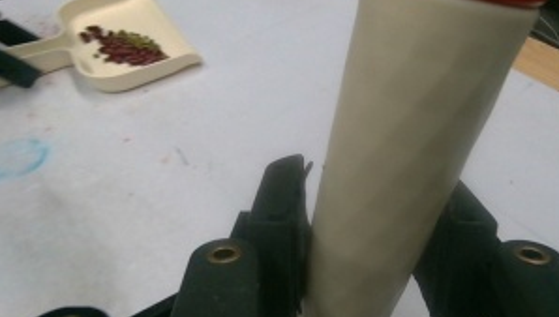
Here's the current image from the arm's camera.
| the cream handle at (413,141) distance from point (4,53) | 40.8cm |
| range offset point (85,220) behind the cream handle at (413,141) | 23.0cm |
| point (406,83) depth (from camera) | 5.7cm |
